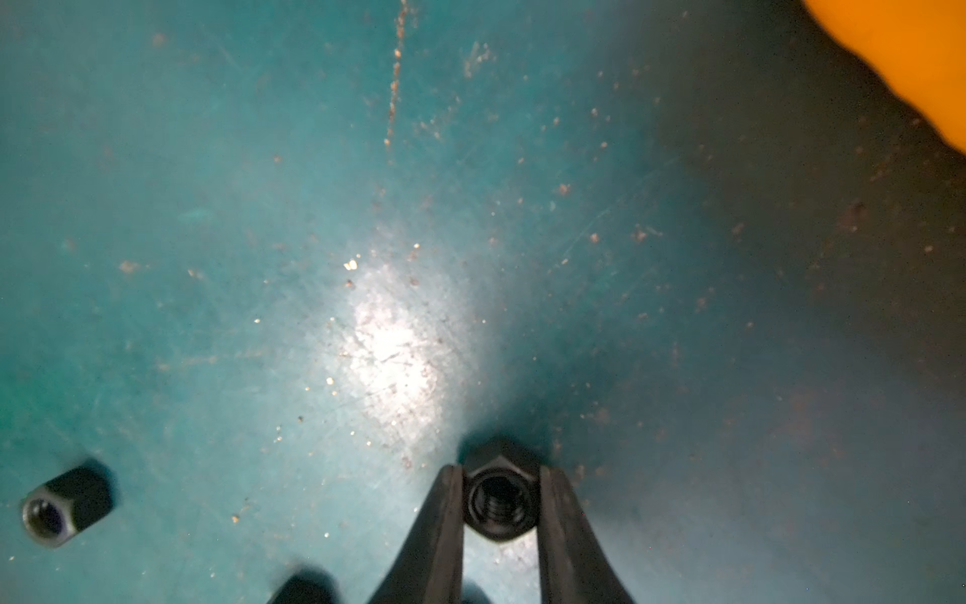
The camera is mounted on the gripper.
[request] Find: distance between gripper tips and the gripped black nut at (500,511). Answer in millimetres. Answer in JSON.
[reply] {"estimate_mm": 7}
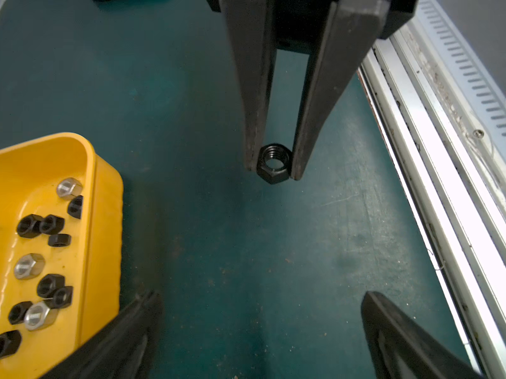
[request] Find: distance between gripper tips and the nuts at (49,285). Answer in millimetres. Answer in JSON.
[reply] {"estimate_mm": 274}
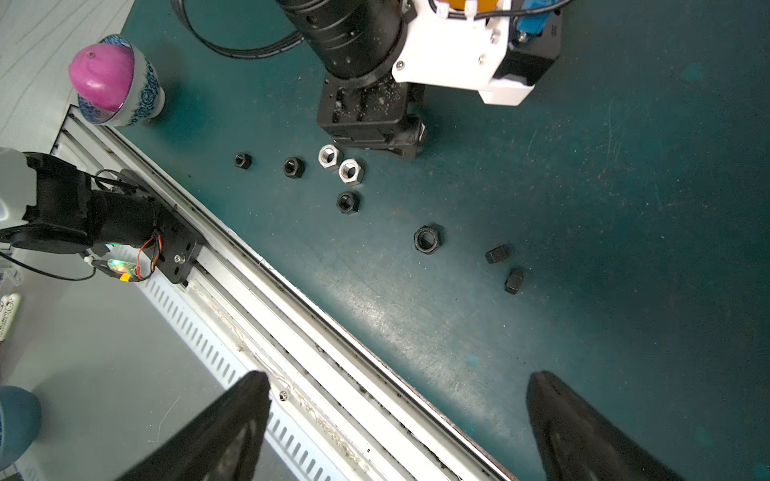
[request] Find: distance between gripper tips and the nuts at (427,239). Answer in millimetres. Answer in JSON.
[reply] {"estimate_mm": 180}
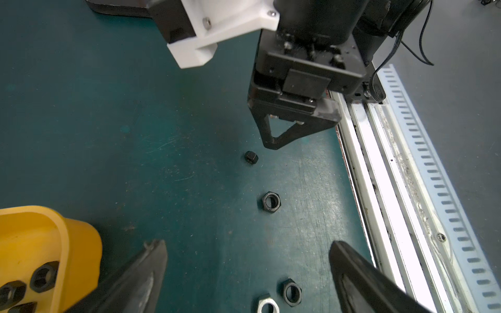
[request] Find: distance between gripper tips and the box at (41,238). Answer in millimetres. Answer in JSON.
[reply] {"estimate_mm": 276}
